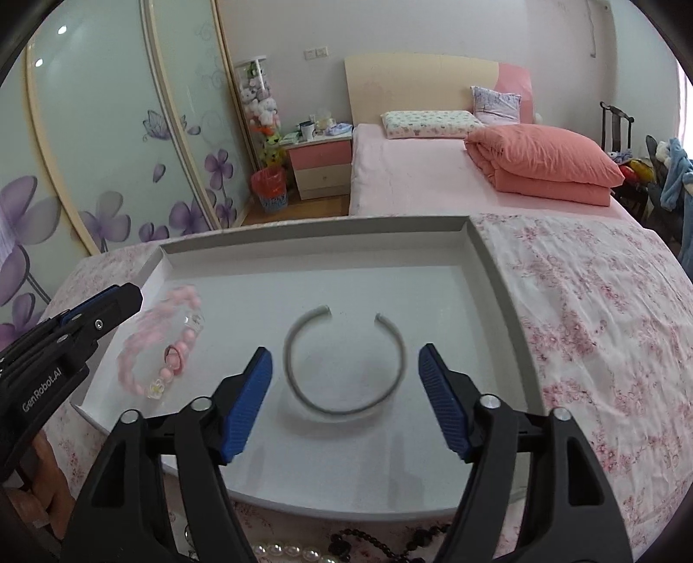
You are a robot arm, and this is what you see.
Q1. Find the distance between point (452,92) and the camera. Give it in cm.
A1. 151.4

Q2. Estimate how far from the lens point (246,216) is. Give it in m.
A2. 1.950

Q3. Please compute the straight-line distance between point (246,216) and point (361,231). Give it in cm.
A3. 195.1

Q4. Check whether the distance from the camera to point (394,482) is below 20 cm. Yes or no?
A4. yes

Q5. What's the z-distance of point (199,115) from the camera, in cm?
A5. 125.6

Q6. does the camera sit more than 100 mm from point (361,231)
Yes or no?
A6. yes

